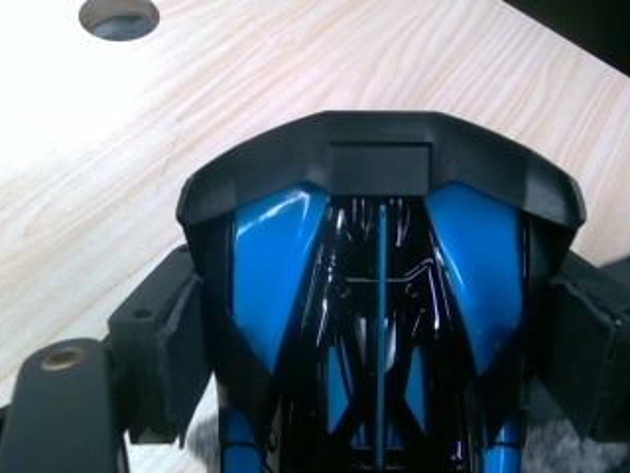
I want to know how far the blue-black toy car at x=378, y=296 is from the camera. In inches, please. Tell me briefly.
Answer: Approximately 2.8 inches.
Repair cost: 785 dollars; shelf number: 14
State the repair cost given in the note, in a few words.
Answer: 785 dollars
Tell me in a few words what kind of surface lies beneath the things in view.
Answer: a light wood-grain tabletop
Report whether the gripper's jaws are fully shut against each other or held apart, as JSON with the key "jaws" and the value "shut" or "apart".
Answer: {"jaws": "apart"}
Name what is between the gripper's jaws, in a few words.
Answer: a blue and black toy car
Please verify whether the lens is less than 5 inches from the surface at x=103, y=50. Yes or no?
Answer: No.
